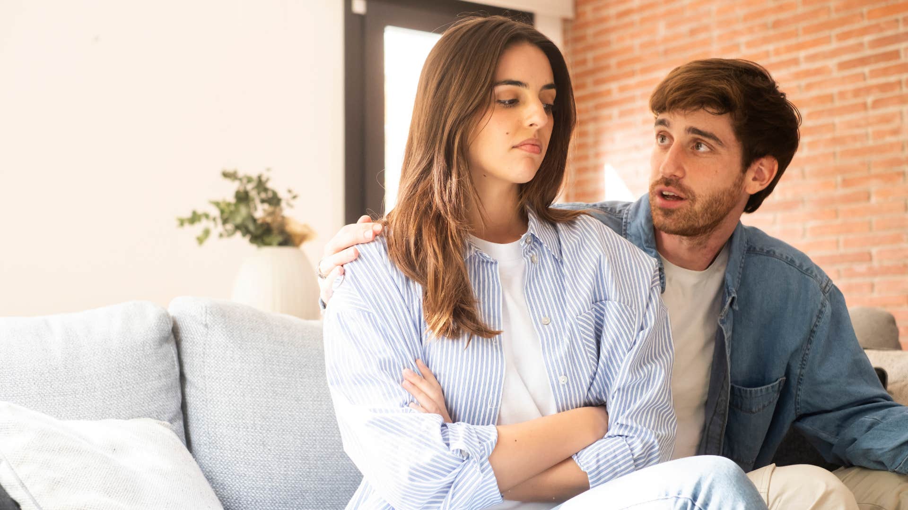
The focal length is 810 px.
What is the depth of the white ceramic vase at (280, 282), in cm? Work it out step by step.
Edges: (232, 287), (318, 287)
Actual span ≈ 25.7 cm
Span in the image = 318 − 232 = 86 px
Distance from the camera = focal length × actual span / span in the image = 810 × 25.7 / 86 = 242.1 cm
